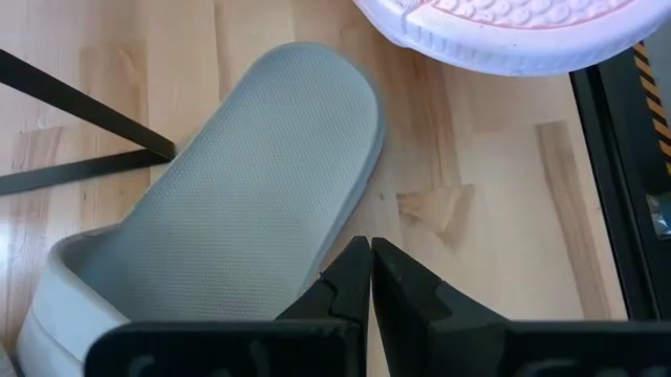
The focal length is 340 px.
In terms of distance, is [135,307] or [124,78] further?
[124,78]

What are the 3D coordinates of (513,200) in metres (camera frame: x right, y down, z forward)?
(0.094, 0.005, 0.183)

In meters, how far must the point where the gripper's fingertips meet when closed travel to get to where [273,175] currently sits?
0.079

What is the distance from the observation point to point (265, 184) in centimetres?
17.0

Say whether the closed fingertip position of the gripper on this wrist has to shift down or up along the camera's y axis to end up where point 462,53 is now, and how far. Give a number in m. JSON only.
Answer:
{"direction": "up", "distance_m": 0.069}

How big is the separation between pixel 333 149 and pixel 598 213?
14.1 centimetres

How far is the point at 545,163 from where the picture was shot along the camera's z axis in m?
0.182

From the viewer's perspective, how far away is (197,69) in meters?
0.203

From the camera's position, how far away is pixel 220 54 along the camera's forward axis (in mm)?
203

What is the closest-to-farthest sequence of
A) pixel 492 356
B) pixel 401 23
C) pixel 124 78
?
pixel 492 356 → pixel 401 23 → pixel 124 78

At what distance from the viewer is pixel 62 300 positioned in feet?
0.415

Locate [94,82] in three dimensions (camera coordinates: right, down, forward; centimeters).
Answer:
(-14.9, -6.7, 20.5)

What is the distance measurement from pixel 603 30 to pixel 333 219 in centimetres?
12.2

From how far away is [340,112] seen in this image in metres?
0.166

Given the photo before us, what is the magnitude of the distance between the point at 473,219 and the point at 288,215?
0.099m

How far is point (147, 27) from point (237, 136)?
0.106 meters

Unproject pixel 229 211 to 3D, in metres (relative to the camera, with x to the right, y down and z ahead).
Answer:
(-0.054, 0.010, 0.168)

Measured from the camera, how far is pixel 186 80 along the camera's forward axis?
7.97 inches

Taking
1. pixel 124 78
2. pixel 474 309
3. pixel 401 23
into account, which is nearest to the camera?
pixel 474 309

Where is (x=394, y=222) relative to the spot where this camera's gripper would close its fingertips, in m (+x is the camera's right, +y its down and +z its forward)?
(0.021, -0.002, 0.076)

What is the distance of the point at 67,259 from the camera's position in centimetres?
13.5

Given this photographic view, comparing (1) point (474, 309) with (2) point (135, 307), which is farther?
(2) point (135, 307)

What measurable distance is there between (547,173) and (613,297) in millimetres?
69

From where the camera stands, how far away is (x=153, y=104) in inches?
7.93

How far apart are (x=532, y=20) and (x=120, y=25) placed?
228mm

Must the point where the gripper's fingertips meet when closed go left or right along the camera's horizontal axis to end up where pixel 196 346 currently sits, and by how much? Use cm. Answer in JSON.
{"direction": "left", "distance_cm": 2.5}
